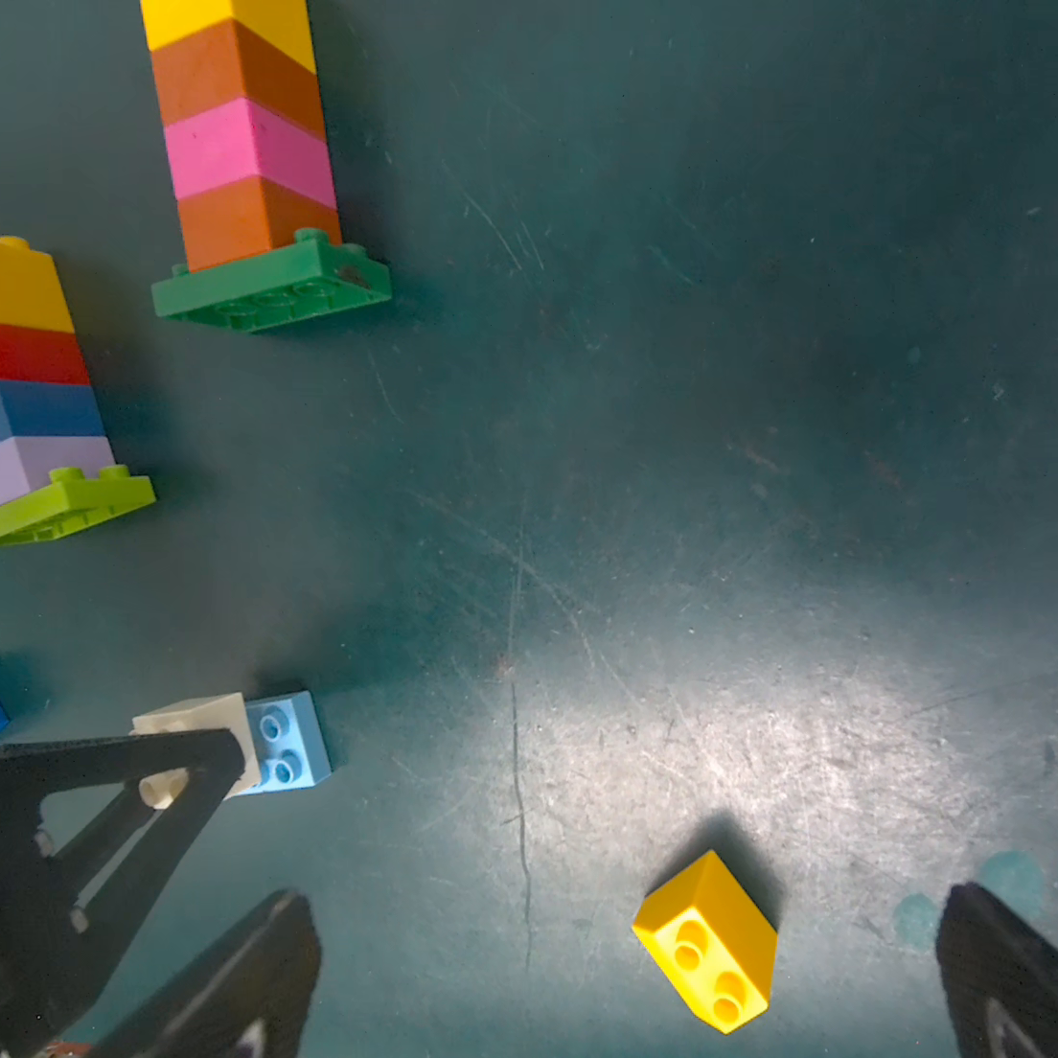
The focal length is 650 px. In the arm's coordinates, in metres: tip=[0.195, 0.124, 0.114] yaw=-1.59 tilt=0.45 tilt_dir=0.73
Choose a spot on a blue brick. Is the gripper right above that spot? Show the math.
Blue brick: at (8, 409)
Going straight down, the gripper lands at: (729, 694)
Error right in the picture ≈ -0.249 m
Error up in the picture ≈ 0.082 m
Picture right, in the arm's axes = (cos(yaw), sin(yaw)) = (cos(-1.59), sin(-1.59)) = (-0.019, -1.000)
Picture up, in the arm's axes = (-sin(yaw), cos(yaw)) = (1.000, -0.019)
Move = error right × picture right + error up × picture up = -0.249 × (-0.019, -1.000) + 0.082 × (1.000, -0.019) = (0.087, 0.247) m
Goal = tip + move = (0.195, 0.124) + (0.087, 0.247) = (0.282, 0.371) m
Length of the move = √(0.087² + 0.247²) = 0.262 m
Lined up (within 0.02 m)? 0.262 ≥ 0.02, so no
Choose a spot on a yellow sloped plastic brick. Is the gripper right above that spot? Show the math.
Yellow sloped plastic brick: at (704, 931)
Going straight down, the gripper lands at: (729, 694)
Error right in the picture ≈ -0.001 m
Error up in the picture ≈ -0.055 m
Picture right, in the arm's axes = (cos(yaw), sin(yaw)) = (cos(-1.59), sin(-1.59)) = (-0.019, -1.000)
Picture up, in the arm's axes = (-sin(yaw), cos(yaw)) = (1.000, -0.019)
Move = error right × picture right + error up × picture up = -0.001 × (-0.019, -1.000) + (-0.055) × (1.000, -0.019) = (-0.055, 0.002) m
Goal = tip + move = (0.195, 0.124) + (-0.055, 0.002) = (0.140, 0.126) m
Length of the move = √((-0.055)² + 0.002²) = 0.055 m
Lined up (within 0.02 m)? 0.055 ≥ 0.02, so no
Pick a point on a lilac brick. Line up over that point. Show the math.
Lilac brick: at (14, 465)
Going straight down, the gripper lands at: (729, 694)
Error right in the picture ≈ -0.247 m
Error up in the picture ≈ 0.064 m
Picture right, in the arm's axes = (cos(yaw), sin(yaw)) = (cos(-1.59), sin(-1.59)) = (-0.019, -1.000)
Picture up, in the arm's axes = (-sin(yaw), cos(yaw)) = (1.000, -0.019)
Move = error right × picture right + error up × picture up = -0.247 × (-0.019, -1.000) + 0.064 × (1.000, -0.019) = (0.069, 0.246) m
Goal = tip + move = (0.195, 0.124) + (0.069, 0.246) = (0.264, 0.370) m
Length of the move = √(0.069² + 0.246²) = 0.255 m
Lined up before the move (within 0.02 m)? 0.255 ≥ 0.02, so no
